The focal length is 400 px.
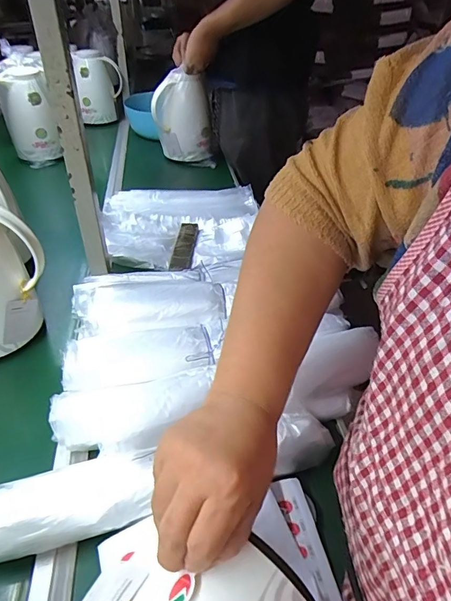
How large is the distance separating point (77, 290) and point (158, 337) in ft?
0.57

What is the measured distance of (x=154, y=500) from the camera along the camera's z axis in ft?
0.89

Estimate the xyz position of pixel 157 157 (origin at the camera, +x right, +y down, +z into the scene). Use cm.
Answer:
(-22.5, -47.3, 131.6)

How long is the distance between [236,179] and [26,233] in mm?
835

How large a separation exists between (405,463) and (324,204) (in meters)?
0.19

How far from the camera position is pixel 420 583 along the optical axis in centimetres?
22.3

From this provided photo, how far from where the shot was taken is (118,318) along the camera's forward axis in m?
0.57

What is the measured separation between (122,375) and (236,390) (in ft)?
0.90

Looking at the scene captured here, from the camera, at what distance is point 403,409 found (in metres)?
0.24

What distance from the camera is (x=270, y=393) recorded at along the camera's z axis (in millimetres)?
297

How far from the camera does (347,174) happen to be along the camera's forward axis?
30.4 cm

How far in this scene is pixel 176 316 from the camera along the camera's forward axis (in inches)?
22.93

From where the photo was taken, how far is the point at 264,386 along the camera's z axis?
29.7 cm

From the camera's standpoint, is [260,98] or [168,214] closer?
[168,214]

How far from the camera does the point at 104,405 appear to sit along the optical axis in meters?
0.51

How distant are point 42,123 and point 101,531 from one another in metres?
1.21

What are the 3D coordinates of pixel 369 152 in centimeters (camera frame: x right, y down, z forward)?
(9.9, -10.2, 27.6)

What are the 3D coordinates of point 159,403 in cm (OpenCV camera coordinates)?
(-7.5, 11.8, 46.1)

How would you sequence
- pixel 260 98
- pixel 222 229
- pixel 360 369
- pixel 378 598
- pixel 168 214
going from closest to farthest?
1. pixel 378 598
2. pixel 360 369
3. pixel 222 229
4. pixel 168 214
5. pixel 260 98

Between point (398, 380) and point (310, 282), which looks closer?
point (398, 380)

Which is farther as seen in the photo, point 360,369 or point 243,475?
point 360,369

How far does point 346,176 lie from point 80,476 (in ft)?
1.32

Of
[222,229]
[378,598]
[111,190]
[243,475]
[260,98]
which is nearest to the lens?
[243,475]
